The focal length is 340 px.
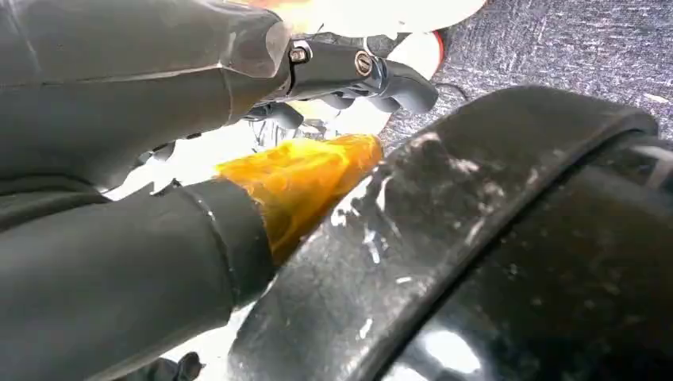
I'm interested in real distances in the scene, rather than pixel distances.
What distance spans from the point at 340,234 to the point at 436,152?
0.049ft

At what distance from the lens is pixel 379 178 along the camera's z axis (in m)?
0.04

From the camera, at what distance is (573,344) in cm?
2.7

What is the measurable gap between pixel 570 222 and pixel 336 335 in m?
0.03

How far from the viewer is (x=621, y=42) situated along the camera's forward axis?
389mm

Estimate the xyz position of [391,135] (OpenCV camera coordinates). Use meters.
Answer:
(0.092, -0.106, 0.635)

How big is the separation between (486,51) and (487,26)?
0.04 metres

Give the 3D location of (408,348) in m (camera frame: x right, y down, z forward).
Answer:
(0.006, 0.015, 0.032)

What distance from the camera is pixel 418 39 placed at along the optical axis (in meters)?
0.55

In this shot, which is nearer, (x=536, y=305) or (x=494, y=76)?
(x=536, y=305)

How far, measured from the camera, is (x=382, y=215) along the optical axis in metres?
0.04

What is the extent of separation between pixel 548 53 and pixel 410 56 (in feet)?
0.67

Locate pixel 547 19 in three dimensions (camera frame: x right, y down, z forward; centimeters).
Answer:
(27.0, -22.8, 44.3)

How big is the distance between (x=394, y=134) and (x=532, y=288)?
61.4 cm

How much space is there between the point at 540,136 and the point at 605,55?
48.9 centimetres

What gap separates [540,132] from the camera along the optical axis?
0.04m

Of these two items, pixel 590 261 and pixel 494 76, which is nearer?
pixel 590 261

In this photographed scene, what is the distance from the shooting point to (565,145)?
0.04m

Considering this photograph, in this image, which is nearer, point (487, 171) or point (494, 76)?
point (487, 171)

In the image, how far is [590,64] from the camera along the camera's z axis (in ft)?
1.35

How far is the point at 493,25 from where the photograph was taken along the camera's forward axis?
1.622ft
